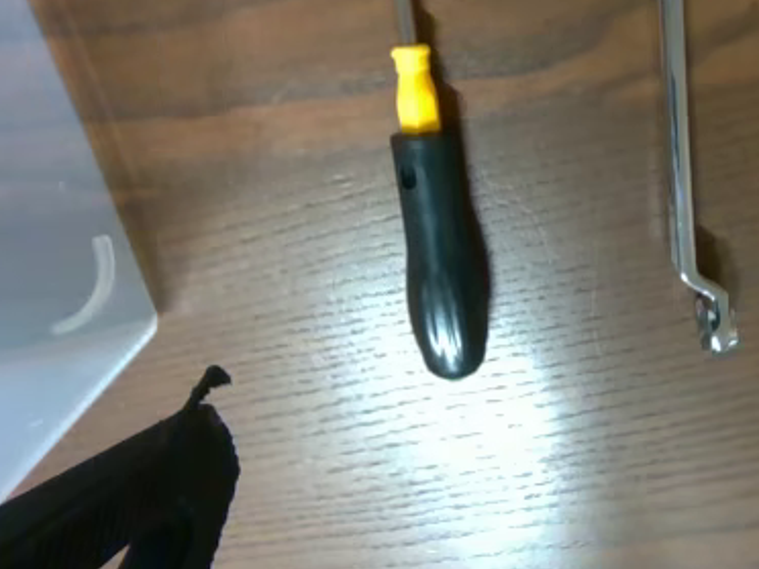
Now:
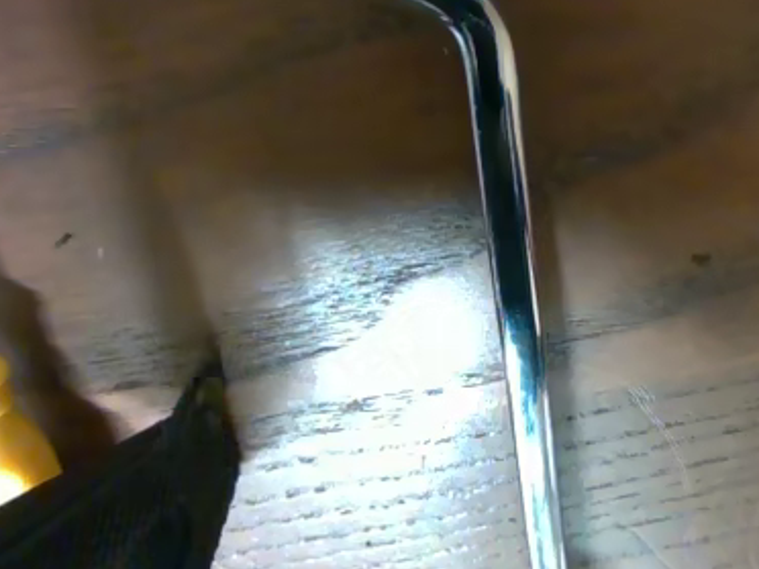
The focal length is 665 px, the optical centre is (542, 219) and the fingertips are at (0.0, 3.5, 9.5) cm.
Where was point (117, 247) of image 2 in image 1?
out of view
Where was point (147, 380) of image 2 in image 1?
[478, 73]
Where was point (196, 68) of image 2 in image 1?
out of view
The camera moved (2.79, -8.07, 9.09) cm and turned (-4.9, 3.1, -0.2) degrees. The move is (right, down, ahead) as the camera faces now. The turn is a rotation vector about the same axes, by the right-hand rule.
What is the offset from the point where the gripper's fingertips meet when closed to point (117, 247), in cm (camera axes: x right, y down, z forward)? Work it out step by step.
In image 1: out of view, so can't triangulate
Estimated depth ~ 8.5 cm
Right of the camera = (x - centre x) * depth / focal length = (117 - 542) * 8.5 / 665 = -5.4 cm
Down from the camera = (y - centre y) * depth / focal length = (247 - 219) * 8.5 / 665 = 0.4 cm
Offset = (right, down, depth) - fingertips = (-5.4, 0.4, 8.5) - (0.0, 3.5, 9.5) = (-5.4, -3.1, -1.0) cm
Between the fingers? no
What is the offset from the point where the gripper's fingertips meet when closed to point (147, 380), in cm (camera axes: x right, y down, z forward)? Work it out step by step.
In image 1: (478, 73)
Lens distortion: small
Corrected for the turn = (478, 73) rotated by (4.9, -3.1, 0.2) degrees = (440, 11)
Disparity in y = 11 - 380 = -369 px
Pixels from centre = 11 - 219 = -208 px
Depth = (focal length * move down - pixels from centre * move ahead) / disparity = (665 * (-8.07) - (-208) * 9.09) / (-369) = (-5366.55 - (-1890.72)) / (-369) = -3475.83 / (-369) = 9.4 cm
Right of the camera = (x - centre x) * depth / focal length = (147 - 542) * 9.4 / 665 = -5.6 cm
Down from the camera = (y - centre y) * depth / focal length = (380 - 219) * 9.4 / 665 = 2.3 cm
Offset = (right, down, depth) - fingertips = (-5.6, 2.3, 9.4) - (0.0, 3.5, 9.5) = (-5.6, -1.2, -0.1) cm
Between the fingers? no
